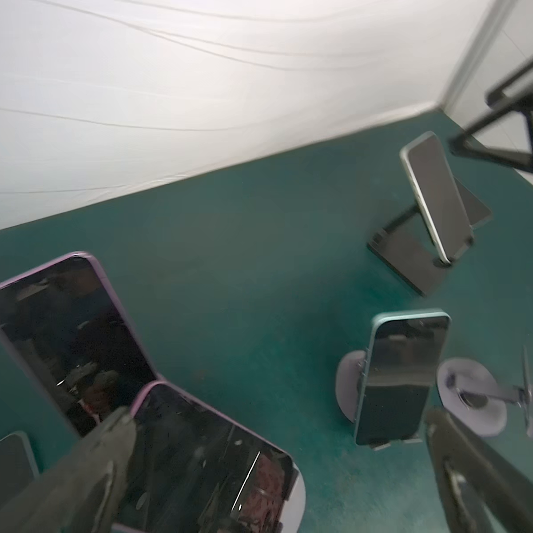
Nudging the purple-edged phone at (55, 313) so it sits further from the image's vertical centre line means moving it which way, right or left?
left
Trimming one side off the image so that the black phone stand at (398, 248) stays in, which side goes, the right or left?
left
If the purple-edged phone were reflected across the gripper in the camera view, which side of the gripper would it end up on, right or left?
right
